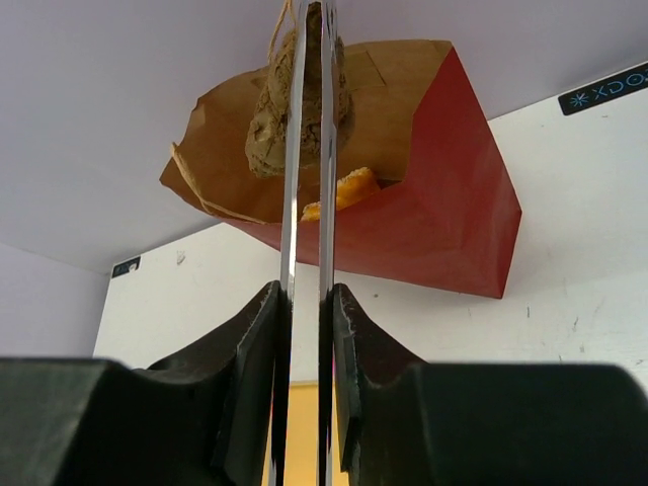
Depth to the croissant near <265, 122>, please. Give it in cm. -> 19.0
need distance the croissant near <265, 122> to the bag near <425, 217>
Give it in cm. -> 15.3
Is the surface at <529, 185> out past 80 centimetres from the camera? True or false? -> False.
